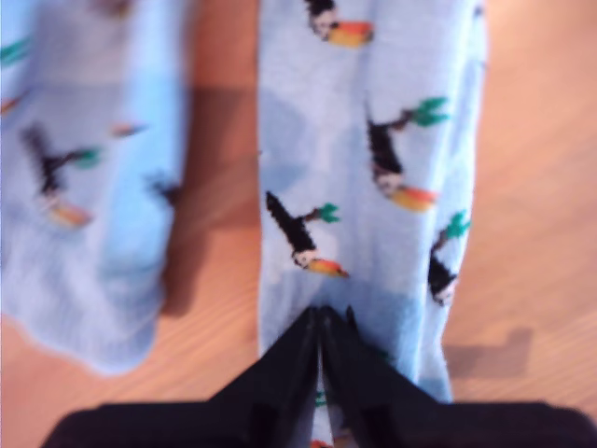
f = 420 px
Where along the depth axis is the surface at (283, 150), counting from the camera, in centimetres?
Approx. 11.4 cm.

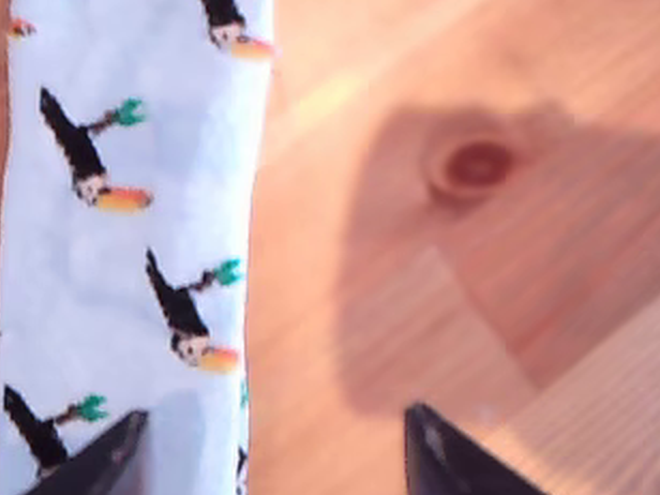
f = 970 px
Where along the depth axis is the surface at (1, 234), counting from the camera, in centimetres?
Approx. 19.4 cm.

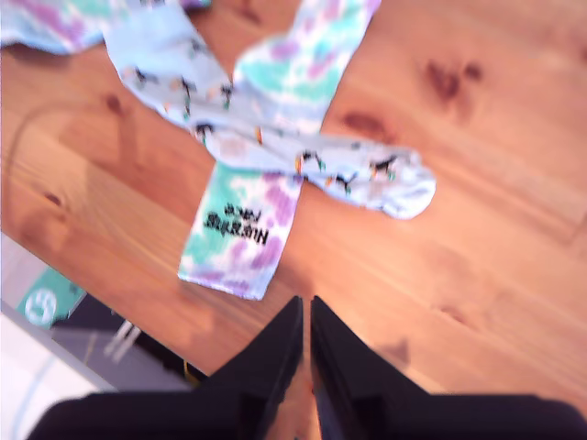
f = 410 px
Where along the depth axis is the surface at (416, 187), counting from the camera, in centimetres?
Approx. 31.4 cm.

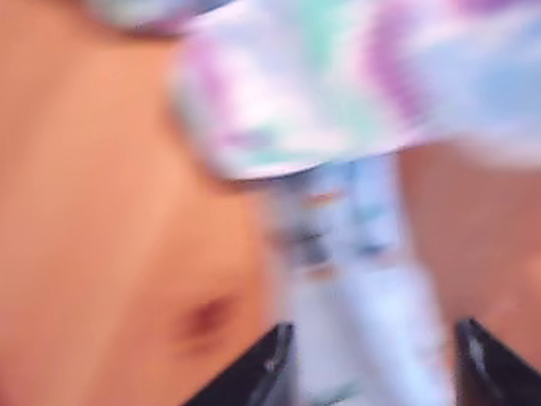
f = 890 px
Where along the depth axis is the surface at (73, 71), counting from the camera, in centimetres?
Approx. 33.9 cm.

